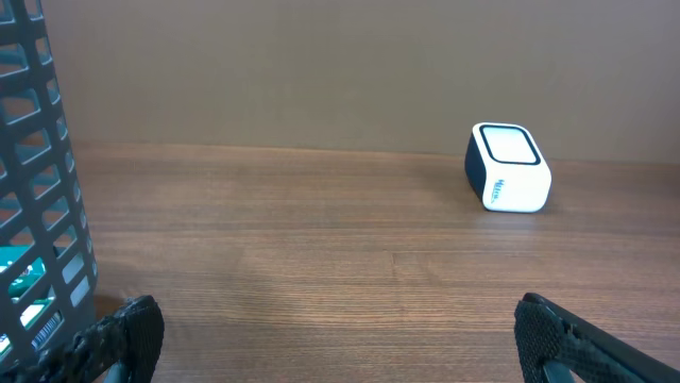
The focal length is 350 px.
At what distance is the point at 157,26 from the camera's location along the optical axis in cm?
51.9

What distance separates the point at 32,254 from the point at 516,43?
628mm

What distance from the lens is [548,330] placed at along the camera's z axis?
0.079 m

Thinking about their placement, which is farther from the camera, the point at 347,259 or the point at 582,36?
the point at 582,36

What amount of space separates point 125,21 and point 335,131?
1.187 feet

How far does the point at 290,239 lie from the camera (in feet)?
1.311

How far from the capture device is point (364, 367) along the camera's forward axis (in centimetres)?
26.7

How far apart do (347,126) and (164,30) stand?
32.3 centimetres

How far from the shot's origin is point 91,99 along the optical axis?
575mm

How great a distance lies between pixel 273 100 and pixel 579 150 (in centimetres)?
56.7

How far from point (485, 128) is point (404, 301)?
1.020ft

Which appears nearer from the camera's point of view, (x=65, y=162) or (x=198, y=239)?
(x=65, y=162)

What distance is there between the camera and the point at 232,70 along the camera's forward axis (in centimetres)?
55.6

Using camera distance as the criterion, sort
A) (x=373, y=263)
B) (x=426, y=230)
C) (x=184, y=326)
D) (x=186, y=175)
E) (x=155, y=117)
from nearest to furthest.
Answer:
(x=184, y=326), (x=373, y=263), (x=426, y=230), (x=186, y=175), (x=155, y=117)

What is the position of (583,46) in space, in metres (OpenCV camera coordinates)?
(0.387, -0.232, 0.543)

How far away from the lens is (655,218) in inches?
18.97

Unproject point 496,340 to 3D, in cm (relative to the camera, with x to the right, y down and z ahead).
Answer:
(13.4, 12.8, 29.4)

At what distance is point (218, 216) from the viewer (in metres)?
0.432

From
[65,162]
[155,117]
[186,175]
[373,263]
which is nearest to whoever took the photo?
[65,162]

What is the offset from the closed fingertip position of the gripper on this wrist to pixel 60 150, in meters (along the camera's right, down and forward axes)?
(-0.162, -0.058, 0.102)

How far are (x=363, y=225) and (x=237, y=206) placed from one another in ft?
0.549

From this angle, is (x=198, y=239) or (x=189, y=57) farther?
(x=189, y=57)

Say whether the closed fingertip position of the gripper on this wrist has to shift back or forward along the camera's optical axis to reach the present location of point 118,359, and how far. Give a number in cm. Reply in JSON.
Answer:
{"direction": "back", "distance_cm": 2.0}

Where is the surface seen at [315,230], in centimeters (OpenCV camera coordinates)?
(-3.2, 4.6, 41.9)

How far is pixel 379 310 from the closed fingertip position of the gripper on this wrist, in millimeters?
237

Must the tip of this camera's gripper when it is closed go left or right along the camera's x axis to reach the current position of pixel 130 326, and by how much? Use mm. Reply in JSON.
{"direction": "left", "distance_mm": 47}

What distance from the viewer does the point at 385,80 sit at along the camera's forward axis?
56.8 cm
